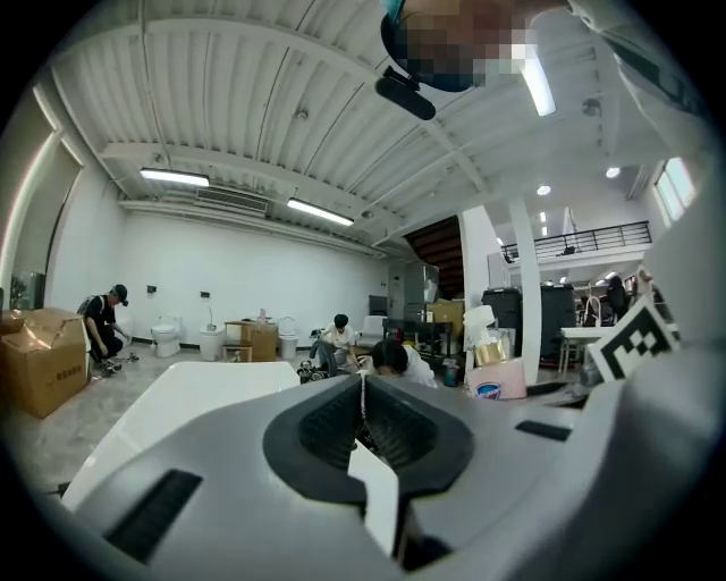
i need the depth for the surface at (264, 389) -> Roughly 0.83 metres from the viewpoint.
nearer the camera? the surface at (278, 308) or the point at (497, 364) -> The point at (497, 364) is closest.
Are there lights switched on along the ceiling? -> Yes, several are on.
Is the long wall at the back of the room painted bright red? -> No, it's white.
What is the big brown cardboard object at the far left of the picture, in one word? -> Box
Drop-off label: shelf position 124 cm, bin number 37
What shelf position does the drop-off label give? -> 124 cm
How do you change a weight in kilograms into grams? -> Multiply the number of kilograms by 1,000 to get grams.
